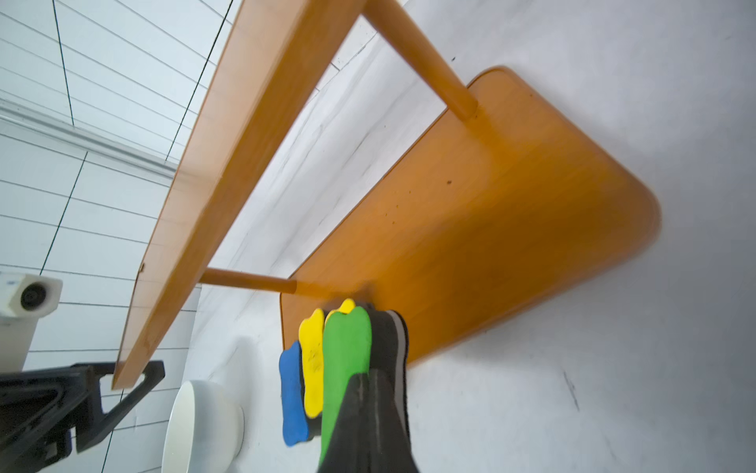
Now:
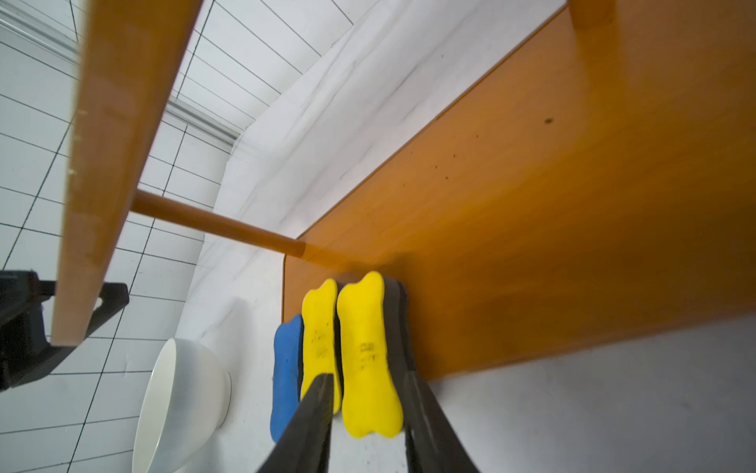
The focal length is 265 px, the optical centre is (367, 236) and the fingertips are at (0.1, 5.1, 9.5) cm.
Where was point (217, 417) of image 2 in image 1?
[234, 446]
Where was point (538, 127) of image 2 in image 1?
[443, 186]
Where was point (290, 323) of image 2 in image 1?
[290, 349]
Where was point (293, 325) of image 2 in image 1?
[293, 350]
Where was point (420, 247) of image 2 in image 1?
[380, 276]
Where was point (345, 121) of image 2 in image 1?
[319, 175]
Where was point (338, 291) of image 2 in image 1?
[324, 316]
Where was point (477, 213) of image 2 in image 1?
[413, 248]
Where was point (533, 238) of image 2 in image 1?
[447, 264]
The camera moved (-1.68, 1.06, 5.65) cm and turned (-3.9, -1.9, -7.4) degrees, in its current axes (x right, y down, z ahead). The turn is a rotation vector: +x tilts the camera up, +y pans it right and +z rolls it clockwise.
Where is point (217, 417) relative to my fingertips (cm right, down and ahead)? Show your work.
Same point in image 1: (234, 446)
Lens distortion: small, but non-square pixels can throw off triangulation
Depth ≈ 27.4 cm
Right of the camera ≈ -15.6 cm
Down from the camera ≈ 17.4 cm
Offset = (right, down, depth) − fingertips = (-15.6, 17.4, 27.4) − (0.1, 5.1, 9.5) = (-15.7, 12.3, 17.9) cm
If I closed now, would that point be between the fingertips? no
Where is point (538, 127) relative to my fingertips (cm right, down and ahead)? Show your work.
Same point in image 1: (443, 186)
Lens distortion: small
With the camera's turn undone = (443, 186) rotated by (3.9, 1.9, 7.4) degrees = (461, 178)
Parallax in x = 461 − 538 = -77 px
Pixels from centre = 461 − 367 = 94 px
Depth = (focal length × move right − pixels from centre × move ahead) ÷ parallax = (265 × (-1.68) − 94 × 5.65) ÷ (-77) = (-445.2 − 531.1) ÷ (-77) = -976.3 ÷ (-77) = 12.7 cm
Right of the camera ≈ 8.2 cm
Down from the camera ≈ -4.9 cm
Offset = (right, down, depth) − fingertips = (8.2, -4.9, 12.7) − (0.1, 5.1, 9.5) = (8.1, -10.0, 3.2) cm
If I closed now, would that point be between the fingertips? no
